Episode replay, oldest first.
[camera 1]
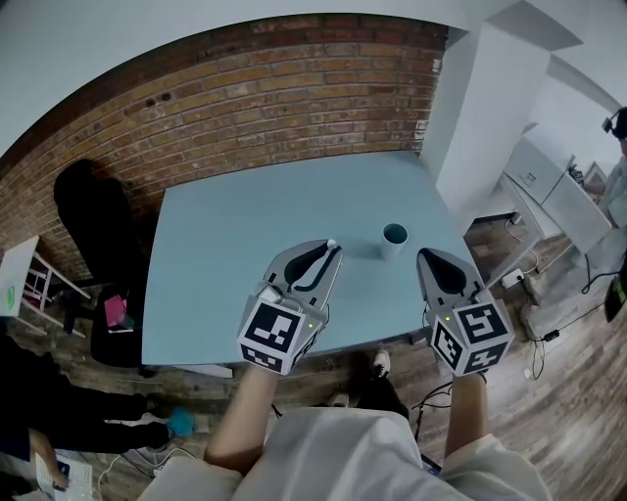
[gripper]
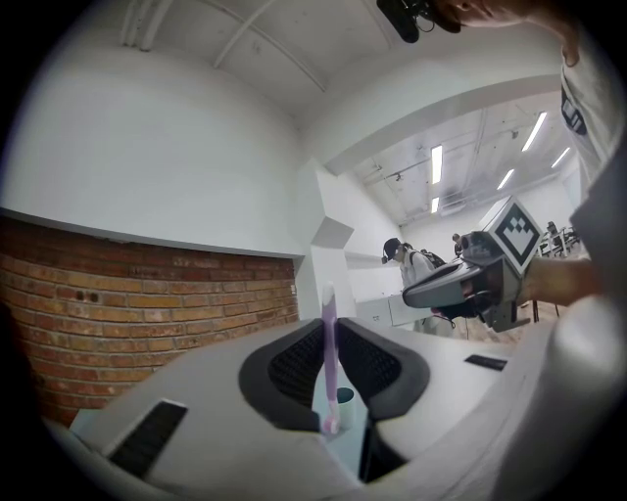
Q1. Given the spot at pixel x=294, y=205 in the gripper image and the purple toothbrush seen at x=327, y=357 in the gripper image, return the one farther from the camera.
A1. the spot at pixel x=294, y=205 in the gripper image

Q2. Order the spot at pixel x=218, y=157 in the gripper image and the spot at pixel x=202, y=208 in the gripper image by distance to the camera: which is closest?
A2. the spot at pixel x=202, y=208 in the gripper image

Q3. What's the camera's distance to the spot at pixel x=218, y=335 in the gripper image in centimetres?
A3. 54.1 centimeters

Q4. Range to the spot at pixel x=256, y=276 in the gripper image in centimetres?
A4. 79.8 centimeters

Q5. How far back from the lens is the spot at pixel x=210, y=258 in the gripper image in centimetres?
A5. 62.1 centimeters

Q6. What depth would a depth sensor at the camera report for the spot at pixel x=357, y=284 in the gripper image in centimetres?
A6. 162.7 centimeters

